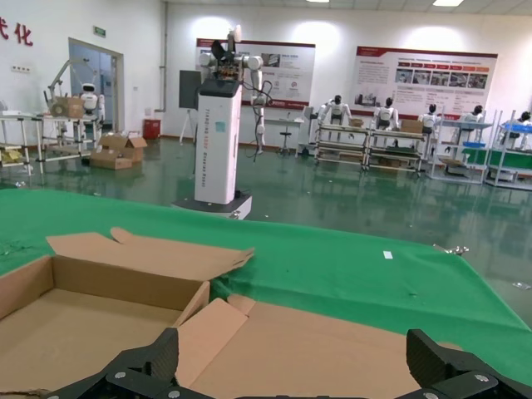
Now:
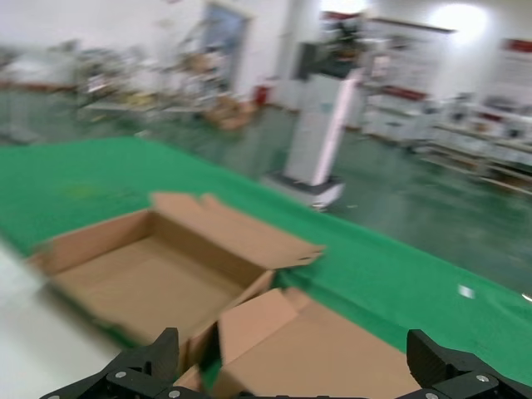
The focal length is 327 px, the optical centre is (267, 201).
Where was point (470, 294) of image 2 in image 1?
[392, 256]
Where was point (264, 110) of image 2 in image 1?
[159, 142]
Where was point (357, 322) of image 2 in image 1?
[306, 308]
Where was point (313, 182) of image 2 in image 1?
[226, 200]
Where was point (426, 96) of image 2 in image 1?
[306, 103]
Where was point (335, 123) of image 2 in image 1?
[233, 139]
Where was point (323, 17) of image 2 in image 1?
[195, 44]
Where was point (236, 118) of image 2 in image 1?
[131, 155]
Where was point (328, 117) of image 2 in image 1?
[225, 135]
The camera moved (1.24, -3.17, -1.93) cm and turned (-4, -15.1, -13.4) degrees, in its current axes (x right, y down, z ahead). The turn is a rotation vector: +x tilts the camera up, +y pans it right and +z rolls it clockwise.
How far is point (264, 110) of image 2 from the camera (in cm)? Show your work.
In image 1: (159, 142)
Lens distortion: small
Without the rotation = (159, 142) rotated by (4, 15.1, 13.4) degrees = (266, 108)
Disparity in x = 266 - 264 = 2 px, too small to triangulate
Estimated depth: about 625.9 cm
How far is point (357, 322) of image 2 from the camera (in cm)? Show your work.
In image 1: (306, 308)
Lens distortion: small
Without the rotation = (306, 308) rotated by (4, 15.1, 13.4) degrees = (371, 305)
Disparity in y = 305 - 322 = -17 px
Pixels from centre = 305 - 201 = 104 px
Depth = (focal length * move down - pixels from centre * move ahead) / disparity = (327 * (-3.17) - 104 * (-1.93)) / (-17) = (-1036.59 - (-200.72)) / (-17) = -835.87 / (-17) = 49.2 cm
